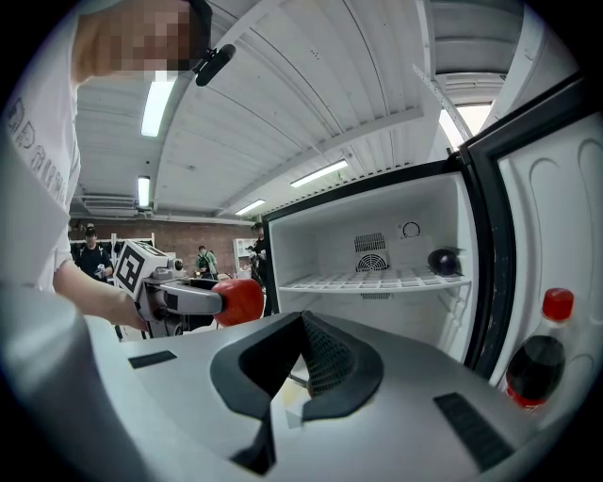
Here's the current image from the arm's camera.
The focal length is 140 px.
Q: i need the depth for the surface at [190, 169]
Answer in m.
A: 2.074m
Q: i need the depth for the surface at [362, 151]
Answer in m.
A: 2.385m
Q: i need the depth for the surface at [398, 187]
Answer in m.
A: 0.183m
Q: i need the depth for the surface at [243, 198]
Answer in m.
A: 3.347m
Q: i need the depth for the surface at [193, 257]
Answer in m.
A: 3.627m
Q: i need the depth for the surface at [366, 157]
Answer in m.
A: 2.612m
